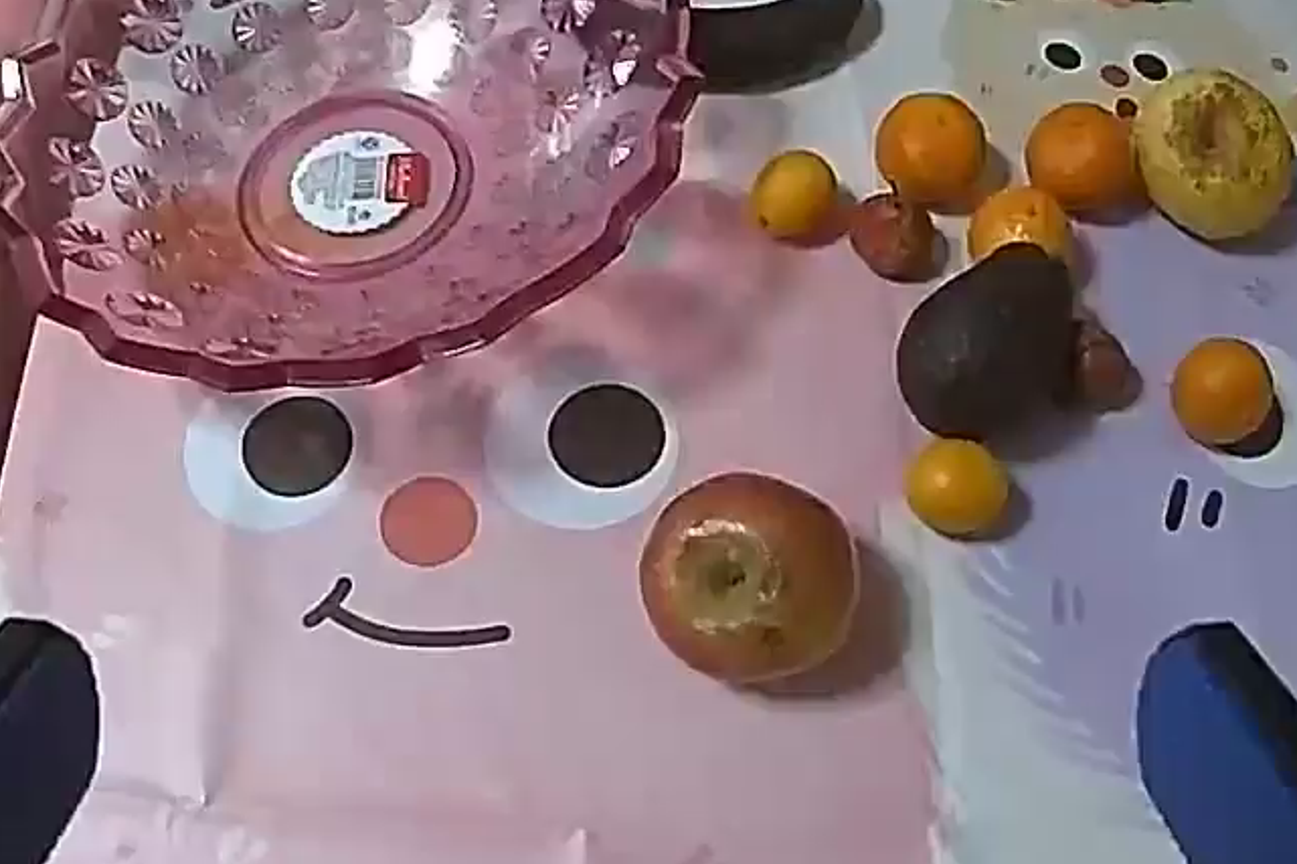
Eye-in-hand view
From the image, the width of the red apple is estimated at 66 millimetres.
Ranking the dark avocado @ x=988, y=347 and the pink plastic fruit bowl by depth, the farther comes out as the pink plastic fruit bowl.
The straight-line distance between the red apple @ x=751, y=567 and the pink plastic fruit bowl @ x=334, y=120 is 284 millimetres.
